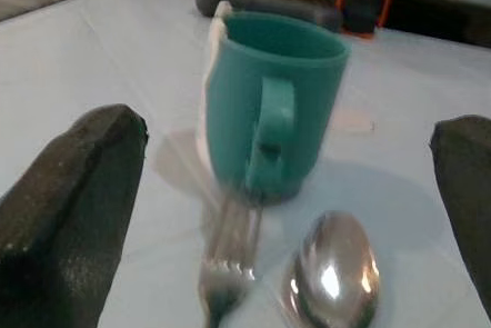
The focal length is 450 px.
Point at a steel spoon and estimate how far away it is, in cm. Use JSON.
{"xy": [330, 287], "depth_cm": 19.7}
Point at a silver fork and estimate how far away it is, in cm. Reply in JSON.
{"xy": [227, 277], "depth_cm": 20.7}
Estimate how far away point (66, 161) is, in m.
0.071
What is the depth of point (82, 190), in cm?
6.7
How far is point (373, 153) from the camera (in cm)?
34.3
